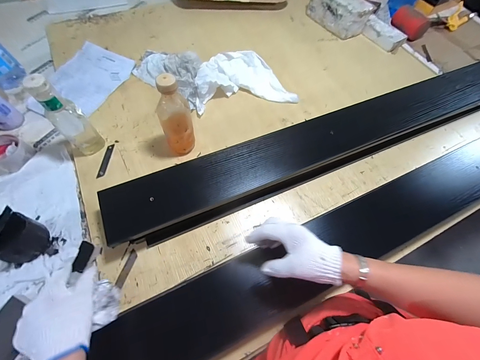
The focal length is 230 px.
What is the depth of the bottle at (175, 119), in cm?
52.1
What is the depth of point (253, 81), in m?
0.673
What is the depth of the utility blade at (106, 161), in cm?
58.0
